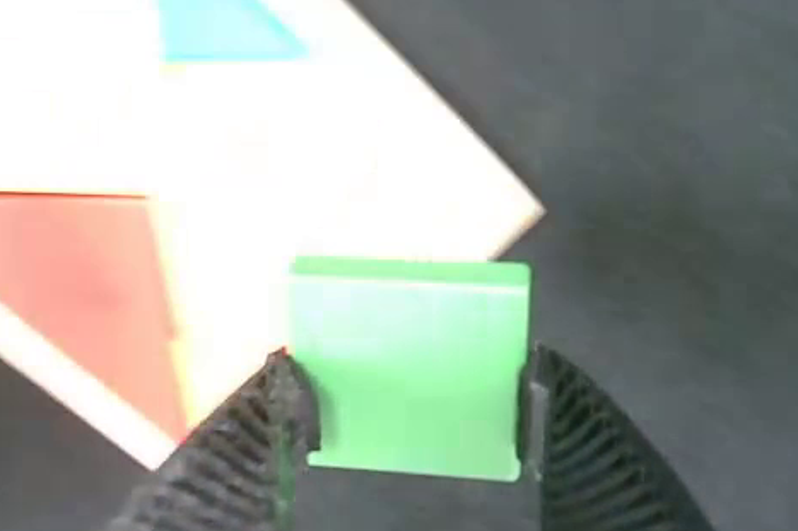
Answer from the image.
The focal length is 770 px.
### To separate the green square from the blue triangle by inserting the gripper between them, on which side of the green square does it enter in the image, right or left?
left

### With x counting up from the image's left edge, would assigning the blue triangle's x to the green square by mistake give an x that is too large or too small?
too small

